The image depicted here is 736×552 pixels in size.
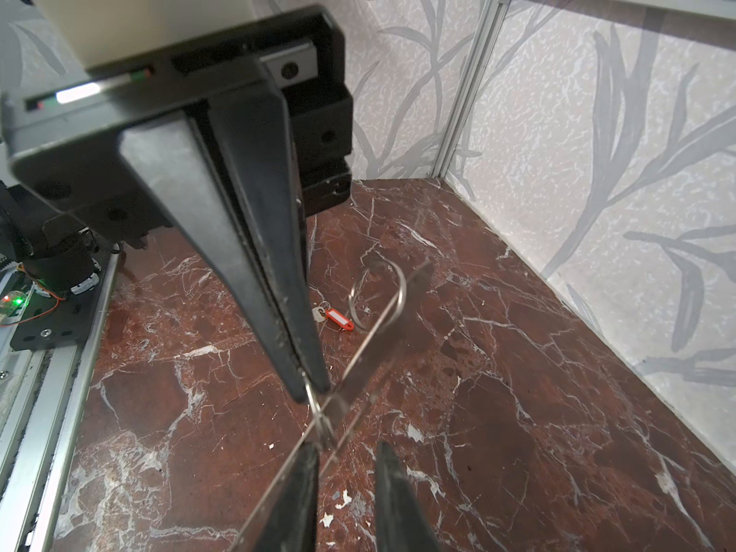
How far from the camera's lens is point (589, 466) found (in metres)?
0.378

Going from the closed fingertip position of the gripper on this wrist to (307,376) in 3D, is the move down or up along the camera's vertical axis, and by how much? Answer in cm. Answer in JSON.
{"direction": "up", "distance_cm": 2.6}

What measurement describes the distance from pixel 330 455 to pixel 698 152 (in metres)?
0.583

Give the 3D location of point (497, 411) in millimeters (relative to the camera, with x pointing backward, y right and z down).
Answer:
(-401, 159, 159)

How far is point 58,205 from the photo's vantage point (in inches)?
3.26

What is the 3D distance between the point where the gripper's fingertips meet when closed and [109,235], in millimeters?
109

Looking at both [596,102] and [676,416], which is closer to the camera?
[676,416]

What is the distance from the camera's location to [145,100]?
78mm

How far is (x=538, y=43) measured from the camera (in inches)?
24.15

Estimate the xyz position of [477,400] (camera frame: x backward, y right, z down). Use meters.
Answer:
(-0.406, 0.136, 0.148)

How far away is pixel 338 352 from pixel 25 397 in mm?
335

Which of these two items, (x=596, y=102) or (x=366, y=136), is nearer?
(x=596, y=102)

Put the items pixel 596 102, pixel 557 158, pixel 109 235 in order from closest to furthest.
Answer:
pixel 109 235 < pixel 596 102 < pixel 557 158

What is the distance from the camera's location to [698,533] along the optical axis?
0.354 metres

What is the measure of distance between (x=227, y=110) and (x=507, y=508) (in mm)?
402

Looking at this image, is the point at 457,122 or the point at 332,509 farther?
the point at 457,122

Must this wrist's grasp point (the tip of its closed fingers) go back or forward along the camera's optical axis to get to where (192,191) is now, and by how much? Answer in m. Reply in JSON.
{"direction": "back", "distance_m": 0.018}

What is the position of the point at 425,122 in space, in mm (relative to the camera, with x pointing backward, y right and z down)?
(-794, 138, -358)

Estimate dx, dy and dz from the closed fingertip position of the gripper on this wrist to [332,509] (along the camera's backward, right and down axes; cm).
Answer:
(-19.6, -2.6, 15.5)

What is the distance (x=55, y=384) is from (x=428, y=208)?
68.0 centimetres

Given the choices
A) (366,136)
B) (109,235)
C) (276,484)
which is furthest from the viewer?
(366,136)

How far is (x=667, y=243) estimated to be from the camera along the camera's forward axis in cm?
48.2

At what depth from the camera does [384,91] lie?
27.94 inches

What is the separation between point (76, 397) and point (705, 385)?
0.780 metres

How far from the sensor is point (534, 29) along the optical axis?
0.616 m

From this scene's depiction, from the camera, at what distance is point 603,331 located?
0.566 m

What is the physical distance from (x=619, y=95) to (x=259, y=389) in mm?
660
